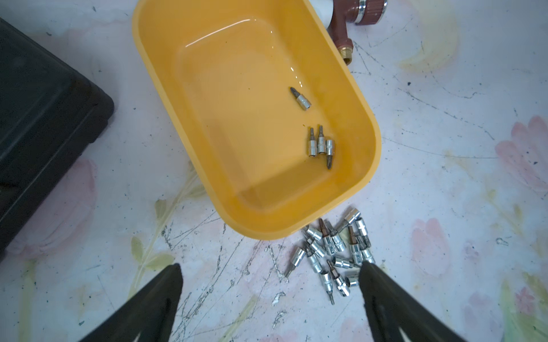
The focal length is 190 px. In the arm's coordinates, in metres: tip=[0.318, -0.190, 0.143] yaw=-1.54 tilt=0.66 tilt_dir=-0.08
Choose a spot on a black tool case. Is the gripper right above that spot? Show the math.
Black tool case: pixel (56, 109)
Spot straight below the gripper: (261, 235)
Error right in the picture ≈ -0.175 m
Error up in the picture ≈ 0.105 m
Picture right, in the arm's axes = (cos(yaw), sin(yaw)) = (cos(-1.54), sin(-1.54)) = (0.031, -1.000)
Picture up, in the arm's axes = (-sin(yaw), cos(yaw)) = (1.000, 0.031)
Move = error right · picture right + error up · picture up = -0.175 · (0.031, -1.000) + 0.105 · (1.000, 0.031) = (0.100, 0.178) m
Goal = tip + move = (0.318, -0.190) + (0.100, 0.178) = (0.418, -0.012) m
Distance to move = √(0.100² + 0.178²) = 0.204 m
Lined up (within 0.02 m)? 0.204 ≥ 0.02, so no
